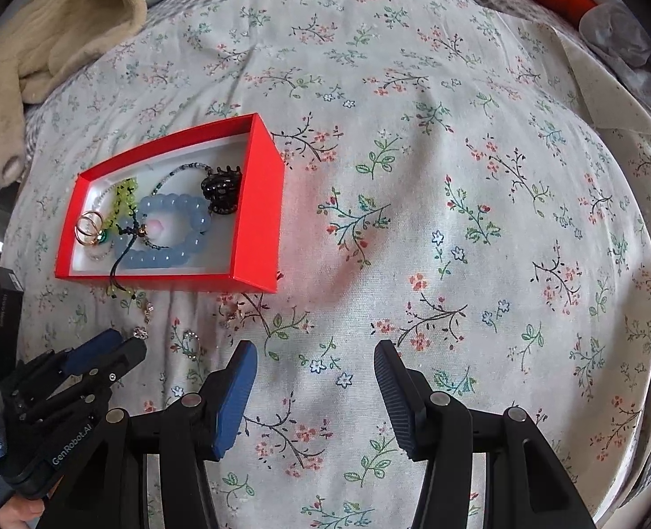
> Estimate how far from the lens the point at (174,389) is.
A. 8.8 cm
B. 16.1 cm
B
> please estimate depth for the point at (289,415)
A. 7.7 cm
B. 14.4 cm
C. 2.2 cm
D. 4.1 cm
B
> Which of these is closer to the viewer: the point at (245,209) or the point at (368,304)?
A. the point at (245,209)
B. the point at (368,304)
A
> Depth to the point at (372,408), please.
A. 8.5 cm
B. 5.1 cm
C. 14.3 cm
C
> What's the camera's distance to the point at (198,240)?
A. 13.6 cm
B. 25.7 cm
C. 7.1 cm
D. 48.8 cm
A
